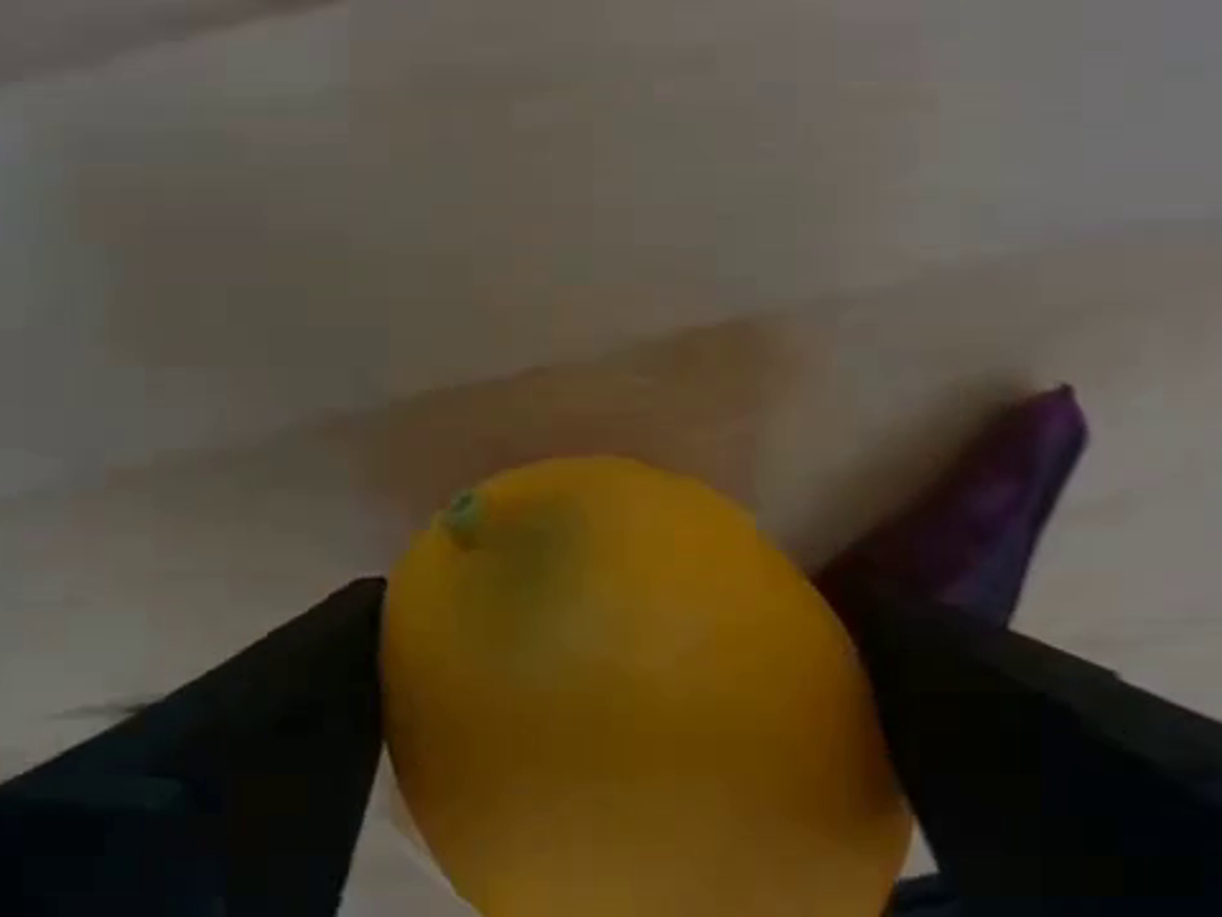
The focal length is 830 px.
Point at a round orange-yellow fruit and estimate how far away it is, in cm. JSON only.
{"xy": [627, 676], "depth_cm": 8.0}
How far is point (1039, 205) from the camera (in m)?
0.107
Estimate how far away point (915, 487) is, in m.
0.131
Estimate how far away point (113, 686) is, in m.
0.137
